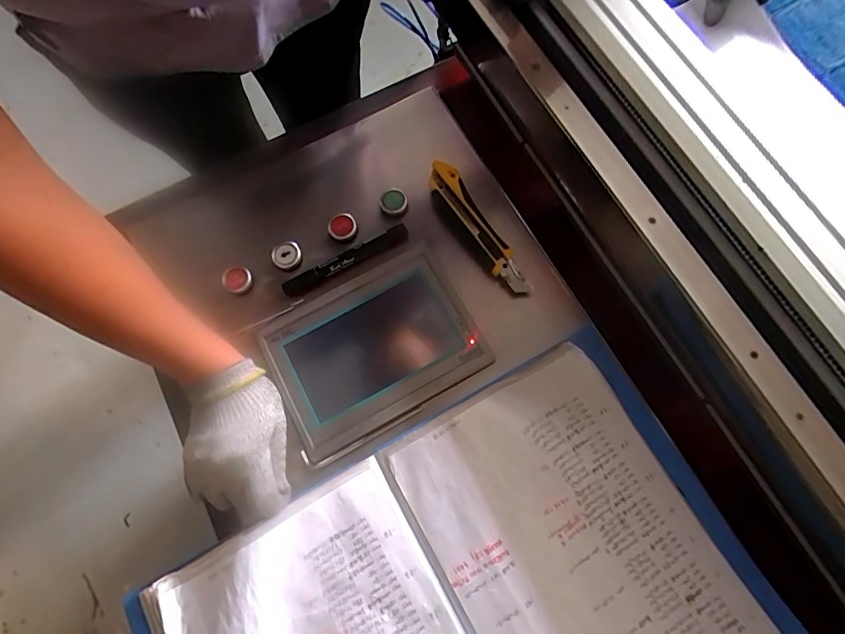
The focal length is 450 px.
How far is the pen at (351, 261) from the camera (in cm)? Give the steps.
Opposite edges: (283, 293), (408, 230)
Real size across the view ~ 14.0 cm
Size in pixels = sqrt((408 - 283)**2 + (293 - 230)**2) = 140 px
Distance = focal length * real size / size in pixels = 450 * 14.0 / 140 = 45.0 cm
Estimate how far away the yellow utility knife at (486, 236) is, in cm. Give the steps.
Opposite edges: (432, 163), (524, 296)
Real size across the view ~ 16.2 cm
Size in pixels = sqrt((524 - 432)**2 + (296 - 163)**2) = 162 px
Distance = focal length * real size / size in pixels = 450 * 16.2 / 162 = 45.0 cm
